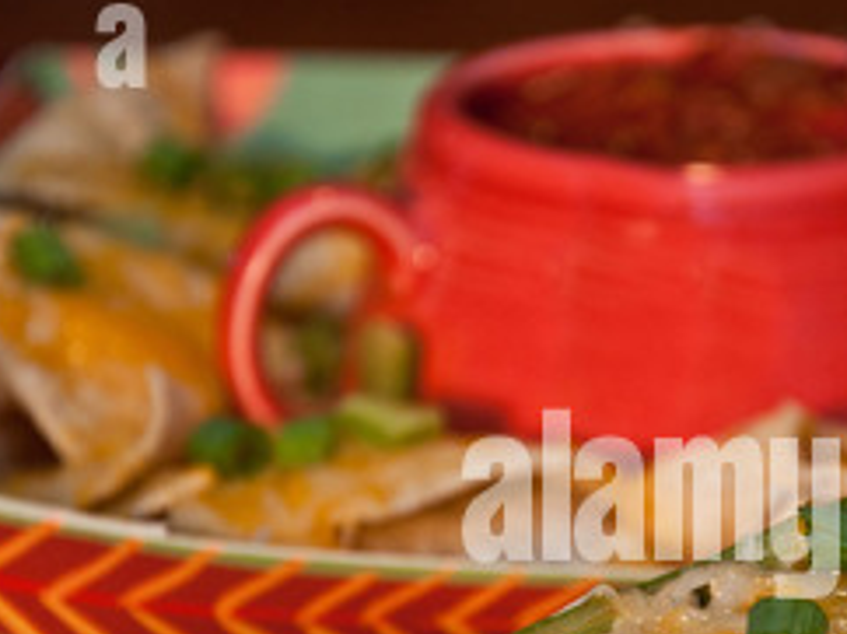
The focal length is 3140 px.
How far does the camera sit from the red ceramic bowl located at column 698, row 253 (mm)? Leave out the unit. 429
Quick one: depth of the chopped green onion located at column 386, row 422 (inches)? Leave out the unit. 16.7
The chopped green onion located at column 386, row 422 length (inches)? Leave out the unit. 0.6
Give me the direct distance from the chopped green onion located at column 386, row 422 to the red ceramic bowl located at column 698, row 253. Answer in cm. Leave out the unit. 4.8
